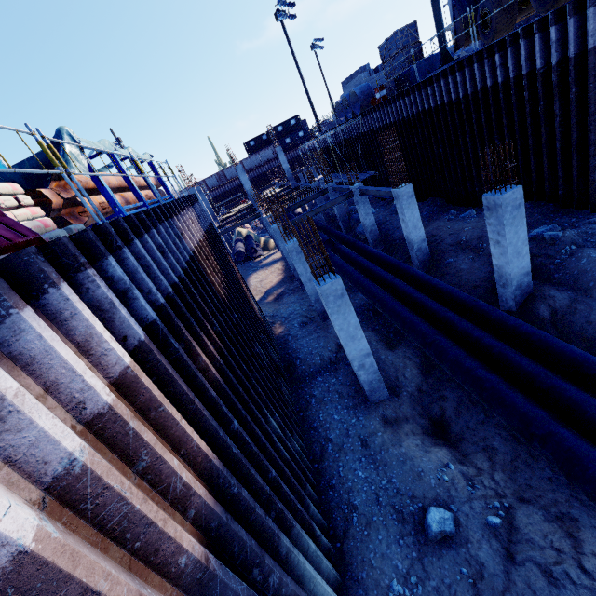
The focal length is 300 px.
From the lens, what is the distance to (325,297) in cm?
738

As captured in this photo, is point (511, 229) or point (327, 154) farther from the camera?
point (327, 154)

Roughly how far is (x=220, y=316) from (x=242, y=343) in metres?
0.95

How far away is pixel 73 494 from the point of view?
1.83 m

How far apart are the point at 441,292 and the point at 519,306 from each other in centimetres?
210

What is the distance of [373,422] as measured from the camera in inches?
332

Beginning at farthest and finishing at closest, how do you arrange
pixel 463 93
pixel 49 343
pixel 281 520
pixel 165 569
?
pixel 463 93
pixel 281 520
pixel 165 569
pixel 49 343

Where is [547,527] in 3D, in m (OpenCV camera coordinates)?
(4.45, 4.10, 5.33)

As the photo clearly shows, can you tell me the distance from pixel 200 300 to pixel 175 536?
4.07m

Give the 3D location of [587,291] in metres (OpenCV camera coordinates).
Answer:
(7.59, -0.18, 7.82)

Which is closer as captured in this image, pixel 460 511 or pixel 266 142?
pixel 460 511

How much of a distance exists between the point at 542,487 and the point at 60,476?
811 cm

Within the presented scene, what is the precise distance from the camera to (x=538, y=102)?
9945 millimetres

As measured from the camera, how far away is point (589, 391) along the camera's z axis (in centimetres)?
582

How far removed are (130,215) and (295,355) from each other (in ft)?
28.8

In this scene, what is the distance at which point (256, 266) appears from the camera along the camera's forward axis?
25172mm

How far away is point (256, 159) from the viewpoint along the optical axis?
2267 inches

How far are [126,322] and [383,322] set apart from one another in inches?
448

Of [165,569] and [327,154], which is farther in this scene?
[327,154]

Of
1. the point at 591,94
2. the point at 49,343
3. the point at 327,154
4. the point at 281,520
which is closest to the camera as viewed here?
the point at 49,343

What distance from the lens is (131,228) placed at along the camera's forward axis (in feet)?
14.9

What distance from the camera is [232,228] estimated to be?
25875 millimetres

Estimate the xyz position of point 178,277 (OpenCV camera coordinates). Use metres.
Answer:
(-2.19, -0.38, 5.45)
